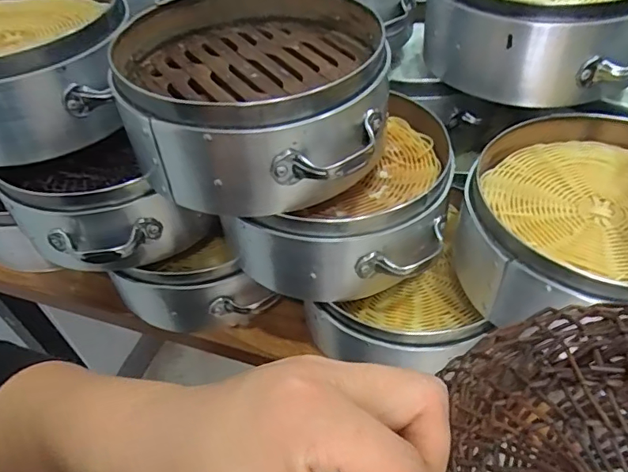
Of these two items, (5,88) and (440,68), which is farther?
(440,68)

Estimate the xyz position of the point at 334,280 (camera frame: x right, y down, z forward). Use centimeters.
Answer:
(1.6, 3.6, 38.9)

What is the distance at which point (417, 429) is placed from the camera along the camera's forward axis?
6.64 inches

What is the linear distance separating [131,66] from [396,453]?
1.152 ft

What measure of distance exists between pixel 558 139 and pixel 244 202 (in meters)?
0.280

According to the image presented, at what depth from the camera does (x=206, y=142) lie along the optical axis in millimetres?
311

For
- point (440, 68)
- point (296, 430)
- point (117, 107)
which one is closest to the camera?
point (296, 430)

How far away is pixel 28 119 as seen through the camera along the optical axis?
0.393 m

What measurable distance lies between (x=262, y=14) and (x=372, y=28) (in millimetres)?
105

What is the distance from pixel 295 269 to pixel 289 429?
237 millimetres

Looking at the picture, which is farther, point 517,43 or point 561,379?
point 517,43

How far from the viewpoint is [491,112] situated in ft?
1.643

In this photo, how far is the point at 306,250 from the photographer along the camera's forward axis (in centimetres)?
36.2

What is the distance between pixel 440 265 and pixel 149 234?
0.250m

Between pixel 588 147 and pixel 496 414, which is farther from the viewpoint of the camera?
pixel 588 147

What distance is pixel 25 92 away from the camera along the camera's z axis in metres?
0.380

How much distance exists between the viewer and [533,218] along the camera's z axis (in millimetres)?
374

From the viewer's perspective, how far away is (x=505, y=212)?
379 mm

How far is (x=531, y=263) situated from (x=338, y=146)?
0.149m

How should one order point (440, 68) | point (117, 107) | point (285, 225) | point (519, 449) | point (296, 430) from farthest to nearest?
point (440, 68) > point (117, 107) > point (285, 225) > point (519, 449) > point (296, 430)

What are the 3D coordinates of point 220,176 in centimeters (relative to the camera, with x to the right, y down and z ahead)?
(-5.9, -3.6, 32.7)

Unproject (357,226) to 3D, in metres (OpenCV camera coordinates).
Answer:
(0.031, -0.005, 0.351)

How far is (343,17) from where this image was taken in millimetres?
426
